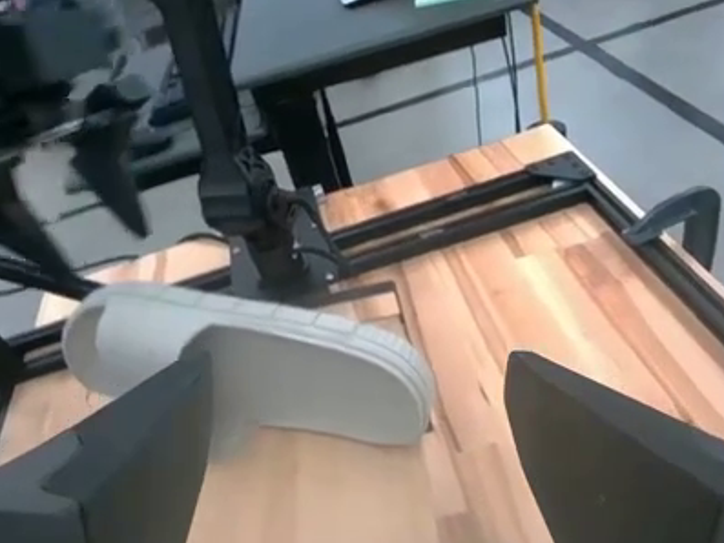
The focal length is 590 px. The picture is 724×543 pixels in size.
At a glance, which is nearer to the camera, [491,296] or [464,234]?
[491,296]

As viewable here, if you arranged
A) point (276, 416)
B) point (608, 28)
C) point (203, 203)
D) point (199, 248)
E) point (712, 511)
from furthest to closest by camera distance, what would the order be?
point (608, 28), point (199, 248), point (203, 203), point (276, 416), point (712, 511)

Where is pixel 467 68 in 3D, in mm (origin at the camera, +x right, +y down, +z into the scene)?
(510, -995, 2931)

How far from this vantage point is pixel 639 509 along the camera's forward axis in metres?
0.07

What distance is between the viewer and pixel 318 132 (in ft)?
3.17

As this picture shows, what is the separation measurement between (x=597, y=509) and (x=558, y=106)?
8.908ft

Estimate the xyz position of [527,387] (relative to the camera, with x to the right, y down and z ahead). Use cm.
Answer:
(2.7, 1.9, 10.1)

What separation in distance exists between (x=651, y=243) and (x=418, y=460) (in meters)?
0.40

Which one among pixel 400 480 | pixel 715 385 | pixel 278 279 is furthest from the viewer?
pixel 278 279

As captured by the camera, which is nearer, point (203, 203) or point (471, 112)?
point (203, 203)

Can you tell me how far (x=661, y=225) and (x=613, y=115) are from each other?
2.02m

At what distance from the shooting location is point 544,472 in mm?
95

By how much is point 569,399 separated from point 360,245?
65.7 cm

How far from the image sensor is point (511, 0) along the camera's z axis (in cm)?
85.2

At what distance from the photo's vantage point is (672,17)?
2928mm

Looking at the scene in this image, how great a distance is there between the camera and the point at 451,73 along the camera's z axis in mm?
2940

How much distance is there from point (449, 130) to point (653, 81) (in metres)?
0.86

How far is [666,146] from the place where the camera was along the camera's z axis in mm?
2196

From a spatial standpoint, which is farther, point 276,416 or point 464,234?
point 464,234

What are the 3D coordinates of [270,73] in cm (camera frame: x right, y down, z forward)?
(-13.9, -29.8, 87.9)

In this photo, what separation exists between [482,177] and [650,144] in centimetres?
172.4

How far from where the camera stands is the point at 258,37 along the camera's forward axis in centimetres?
99.7

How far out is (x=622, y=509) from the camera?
7.7cm
